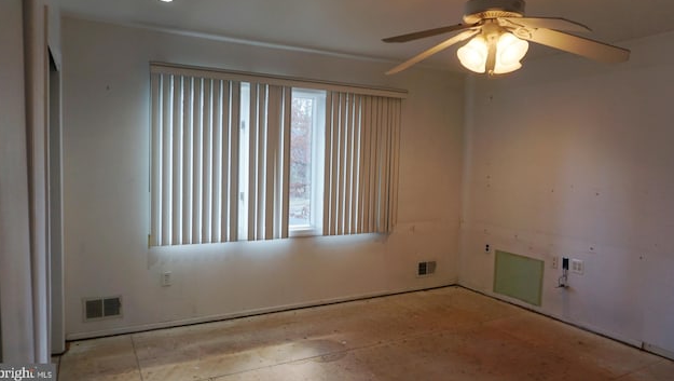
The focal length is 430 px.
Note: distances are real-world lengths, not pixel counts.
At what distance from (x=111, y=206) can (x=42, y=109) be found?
5.52 ft

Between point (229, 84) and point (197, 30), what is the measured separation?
480mm

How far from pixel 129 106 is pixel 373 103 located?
2222 mm

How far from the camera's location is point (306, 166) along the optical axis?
13.9 feet

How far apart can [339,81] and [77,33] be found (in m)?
2.19

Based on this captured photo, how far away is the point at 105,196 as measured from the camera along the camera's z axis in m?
3.40

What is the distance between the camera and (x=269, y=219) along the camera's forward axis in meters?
3.89

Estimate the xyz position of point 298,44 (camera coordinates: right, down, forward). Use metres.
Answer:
(-0.35, -1.31, 3.87)

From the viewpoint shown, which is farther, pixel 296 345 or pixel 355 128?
pixel 355 128

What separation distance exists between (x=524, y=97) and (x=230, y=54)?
9.50ft

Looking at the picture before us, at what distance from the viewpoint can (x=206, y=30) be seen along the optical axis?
11.5 ft

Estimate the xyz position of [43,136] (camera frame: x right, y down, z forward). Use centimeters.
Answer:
(-130, -24, 191)

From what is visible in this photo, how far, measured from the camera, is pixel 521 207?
4.40 m

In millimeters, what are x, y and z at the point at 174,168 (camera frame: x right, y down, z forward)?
(-1325, -176, 3511)

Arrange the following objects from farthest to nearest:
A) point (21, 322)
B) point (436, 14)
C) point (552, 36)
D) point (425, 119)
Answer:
point (425, 119), point (436, 14), point (552, 36), point (21, 322)

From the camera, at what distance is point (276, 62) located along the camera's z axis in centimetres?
391

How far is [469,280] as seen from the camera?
5002 mm

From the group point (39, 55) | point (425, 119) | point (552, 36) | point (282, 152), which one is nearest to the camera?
point (39, 55)

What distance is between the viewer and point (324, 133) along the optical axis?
4154mm

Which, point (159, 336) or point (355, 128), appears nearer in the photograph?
point (159, 336)

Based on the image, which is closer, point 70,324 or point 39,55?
point 39,55

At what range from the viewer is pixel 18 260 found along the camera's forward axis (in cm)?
126

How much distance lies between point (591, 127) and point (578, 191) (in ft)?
1.87
